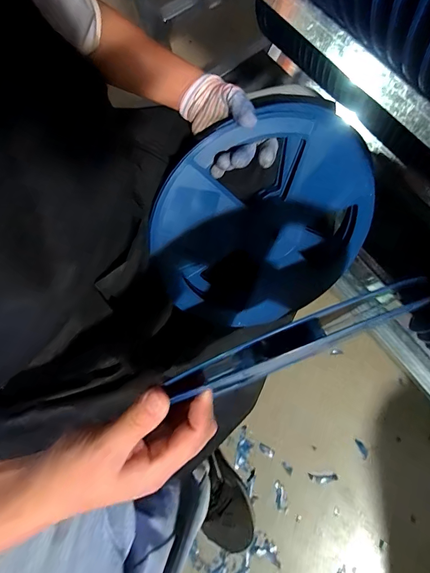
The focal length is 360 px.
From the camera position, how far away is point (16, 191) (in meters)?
0.234

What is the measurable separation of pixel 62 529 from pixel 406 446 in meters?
0.647

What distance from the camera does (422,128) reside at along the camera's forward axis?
28.0cm

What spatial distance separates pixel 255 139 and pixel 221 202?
0.088 m

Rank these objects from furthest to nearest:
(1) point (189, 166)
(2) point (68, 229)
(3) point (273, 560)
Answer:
(3) point (273, 560) → (1) point (189, 166) → (2) point (68, 229)

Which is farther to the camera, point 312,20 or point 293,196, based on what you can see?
point 293,196

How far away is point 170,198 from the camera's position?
0.421 m

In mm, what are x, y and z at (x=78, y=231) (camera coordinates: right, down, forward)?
(-103, -51, 296)

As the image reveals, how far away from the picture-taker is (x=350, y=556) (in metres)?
0.779

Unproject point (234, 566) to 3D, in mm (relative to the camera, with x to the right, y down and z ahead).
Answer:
(54, 494, 806)

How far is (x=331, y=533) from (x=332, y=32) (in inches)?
34.13

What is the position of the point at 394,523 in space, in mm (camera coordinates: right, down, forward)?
(363, 439, 778)

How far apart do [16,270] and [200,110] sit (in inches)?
10.63

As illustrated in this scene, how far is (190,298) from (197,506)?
0.330 metres

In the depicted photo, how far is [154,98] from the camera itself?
426 millimetres

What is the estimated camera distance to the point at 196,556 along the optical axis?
0.818m

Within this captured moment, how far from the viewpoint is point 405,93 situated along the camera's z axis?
0.279m

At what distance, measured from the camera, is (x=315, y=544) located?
0.791 meters

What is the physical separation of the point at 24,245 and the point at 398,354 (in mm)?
614

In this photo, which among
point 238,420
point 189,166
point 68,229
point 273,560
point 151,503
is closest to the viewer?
point 68,229

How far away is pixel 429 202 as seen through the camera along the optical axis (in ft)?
2.163

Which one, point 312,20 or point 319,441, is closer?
point 312,20

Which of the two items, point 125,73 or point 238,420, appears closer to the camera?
point 125,73
